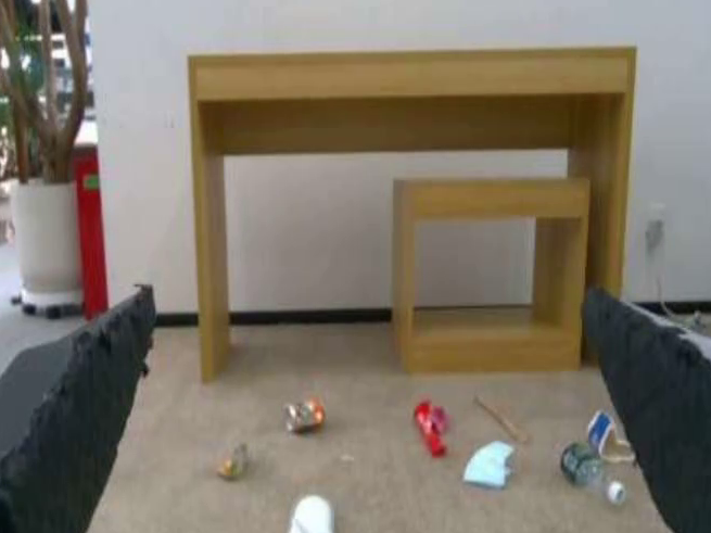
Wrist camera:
### How far is pixel [444, 469] from me, looking through this camera? No need to be exact. Don't use digits.
one hundred eighteen centimetres

### Depth-wise, pixel [609, 458] or pixel [178, 84]: which comes first?
pixel [609, 458]

### Please tell me the depth of pixel [193, 432] as seen from the camera. No need to be exact. Don't use digits.
one hundred thirty-four centimetres

